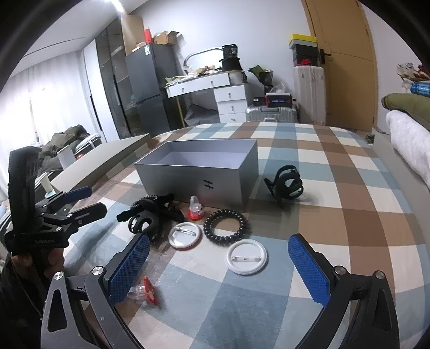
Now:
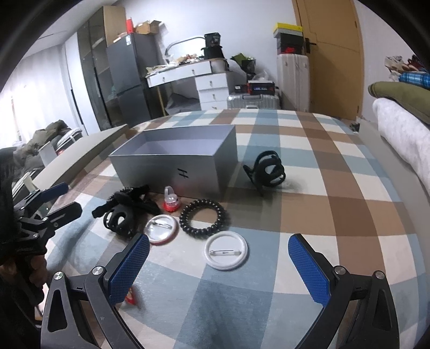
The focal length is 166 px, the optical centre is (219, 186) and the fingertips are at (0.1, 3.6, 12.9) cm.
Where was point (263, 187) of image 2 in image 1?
[283, 199]
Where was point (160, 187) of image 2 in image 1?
[185, 196]
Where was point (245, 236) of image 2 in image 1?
[265, 244]
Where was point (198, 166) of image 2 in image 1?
[223, 178]
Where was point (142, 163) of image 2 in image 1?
[167, 172]
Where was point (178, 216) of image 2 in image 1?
[202, 224]
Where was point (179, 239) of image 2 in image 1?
[202, 246]
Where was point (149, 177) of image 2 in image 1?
[174, 187]
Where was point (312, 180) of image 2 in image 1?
[328, 193]
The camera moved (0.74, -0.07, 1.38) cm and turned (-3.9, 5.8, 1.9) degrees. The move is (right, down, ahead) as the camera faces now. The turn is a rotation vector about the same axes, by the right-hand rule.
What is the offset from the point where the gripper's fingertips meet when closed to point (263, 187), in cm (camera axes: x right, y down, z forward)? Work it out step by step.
Match in image 1: (283, 199)
Lens distortion: small
Corrected for the turn = (283, 199) rotated by (3.9, -5.8, -1.9) degrees = (264, 186)
Parallax in x = 264 − 263 = 1 px, too small to triangulate
Depth ≈ 21.5 cm
Right of the camera ≈ 5.9 cm
Down from the camera ≈ 0.1 cm
Offset = (right, down, depth) − fingertips = (5.9, 0.1, 21.5) − (0.1, 3.6, 12.9) = (5.8, -3.5, 8.6) cm
Between the fingers? no
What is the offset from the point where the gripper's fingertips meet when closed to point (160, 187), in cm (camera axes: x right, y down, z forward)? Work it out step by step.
Match in image 1: (185, 196)
Lens distortion: small
Corrected for the turn = (185, 196) rotated by (3.9, -5.8, -1.9) degrees = (167, 186)
Parallax in x = 167 − 160 = 7 px, too small to triangulate
Depth ≈ 22.1 cm
Right of the camera ≈ -8.2 cm
Down from the camera ≈ 0.1 cm
Offset = (right, down, depth) − fingertips = (-8.2, 0.1, 22.1) − (0.1, 3.6, 12.9) = (-8.3, -3.5, 9.2) cm
Between the fingers? no
